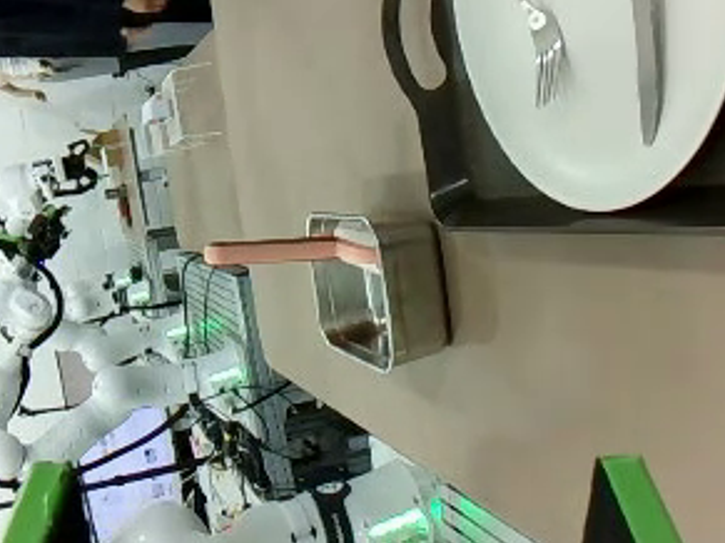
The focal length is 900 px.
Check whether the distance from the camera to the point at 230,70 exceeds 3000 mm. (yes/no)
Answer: no
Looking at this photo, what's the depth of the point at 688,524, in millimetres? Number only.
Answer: 474
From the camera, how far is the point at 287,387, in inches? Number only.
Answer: 92.5
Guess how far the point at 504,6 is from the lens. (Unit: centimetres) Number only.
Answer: 52.4
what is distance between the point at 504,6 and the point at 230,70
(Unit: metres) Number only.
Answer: 0.787
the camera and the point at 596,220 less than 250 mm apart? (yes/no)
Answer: no
